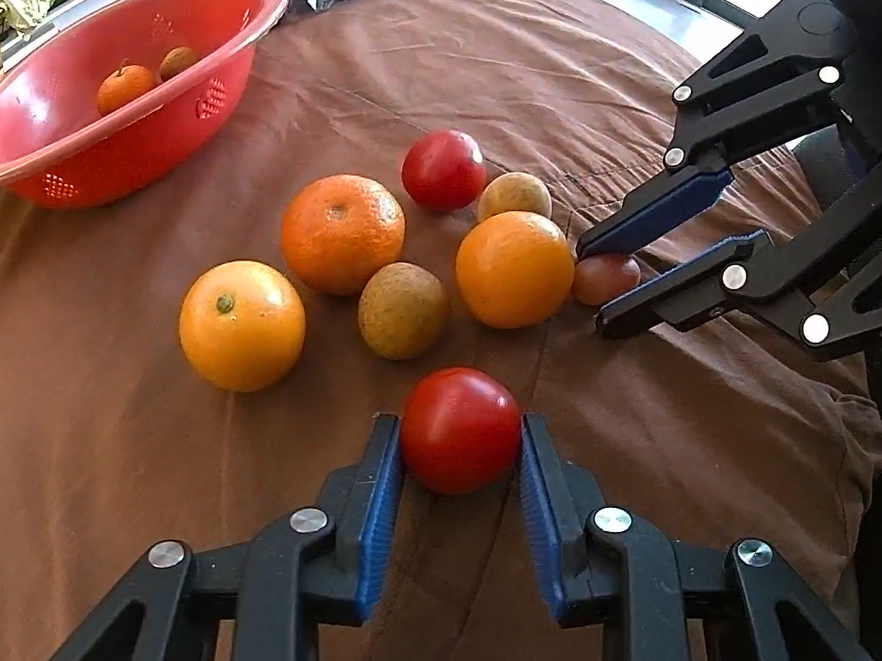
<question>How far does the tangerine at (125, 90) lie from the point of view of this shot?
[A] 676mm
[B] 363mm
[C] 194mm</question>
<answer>C</answer>
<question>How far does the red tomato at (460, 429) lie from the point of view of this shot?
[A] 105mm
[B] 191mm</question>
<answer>A</answer>
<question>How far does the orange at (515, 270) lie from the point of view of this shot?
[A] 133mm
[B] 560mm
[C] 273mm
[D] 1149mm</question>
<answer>A</answer>
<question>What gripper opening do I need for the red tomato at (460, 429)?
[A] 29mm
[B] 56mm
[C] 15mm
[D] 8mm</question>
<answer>A</answer>
